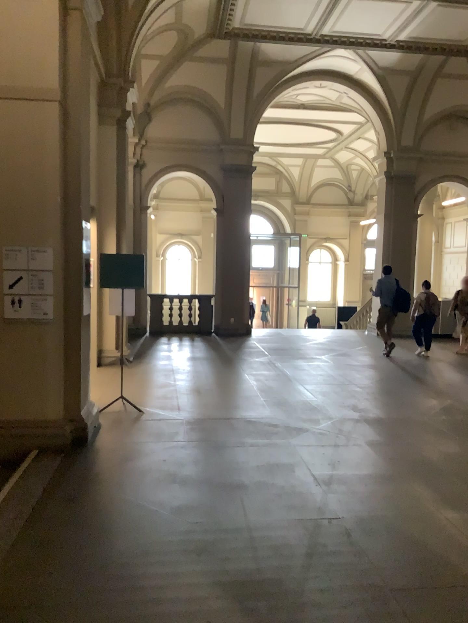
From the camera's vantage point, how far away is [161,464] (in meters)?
4.34

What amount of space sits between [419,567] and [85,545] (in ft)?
6.32

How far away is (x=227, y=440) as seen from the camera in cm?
499

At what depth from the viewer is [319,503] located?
370cm

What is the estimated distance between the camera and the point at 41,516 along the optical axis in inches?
135

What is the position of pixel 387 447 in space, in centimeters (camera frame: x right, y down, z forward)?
(145, 134, 488)

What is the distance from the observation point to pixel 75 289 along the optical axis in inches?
190

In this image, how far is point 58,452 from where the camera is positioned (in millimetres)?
4578

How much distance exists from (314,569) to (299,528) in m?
0.46

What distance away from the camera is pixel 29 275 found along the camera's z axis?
4.68 m

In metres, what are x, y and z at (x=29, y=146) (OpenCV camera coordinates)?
(-1.80, -1.41, 4.62)

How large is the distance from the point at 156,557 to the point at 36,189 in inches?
127

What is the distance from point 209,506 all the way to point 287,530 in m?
0.59

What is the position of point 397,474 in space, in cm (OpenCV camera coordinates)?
(135, 139, 427)

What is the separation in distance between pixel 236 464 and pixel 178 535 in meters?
1.23

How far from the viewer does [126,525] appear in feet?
10.9

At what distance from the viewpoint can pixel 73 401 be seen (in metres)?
4.90
